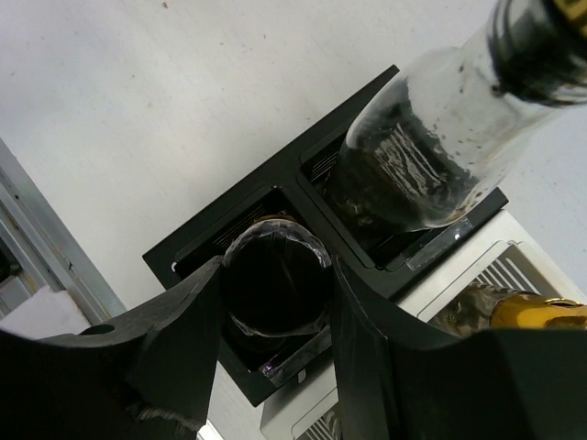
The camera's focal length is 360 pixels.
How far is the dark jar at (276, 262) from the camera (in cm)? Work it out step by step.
Real size ≈ 4.5 cm
Edges: (276, 219), (276, 337)
Size in pixels = 337 − 219 = 118 px
Distance = focal length × real size / size in pixels = 360 × 4.5 / 118 = 13.7 cm
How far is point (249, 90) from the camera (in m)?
0.349
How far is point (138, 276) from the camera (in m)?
0.332
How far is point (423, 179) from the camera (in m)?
0.118
